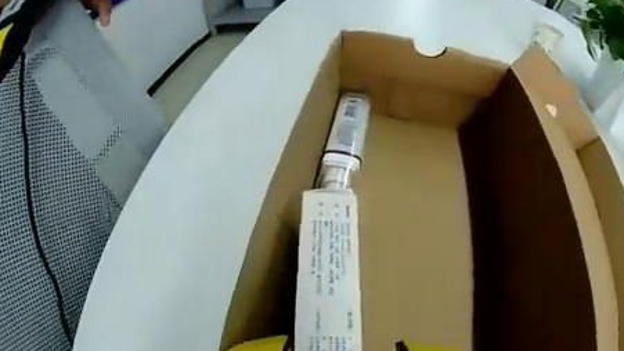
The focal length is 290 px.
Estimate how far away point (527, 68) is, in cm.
20.7
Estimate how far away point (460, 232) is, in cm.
21.3
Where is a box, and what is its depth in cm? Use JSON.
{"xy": [502, 259], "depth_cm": 18.1}
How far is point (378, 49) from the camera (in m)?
0.220
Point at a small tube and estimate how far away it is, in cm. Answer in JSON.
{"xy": [342, 155], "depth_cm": 20.9}
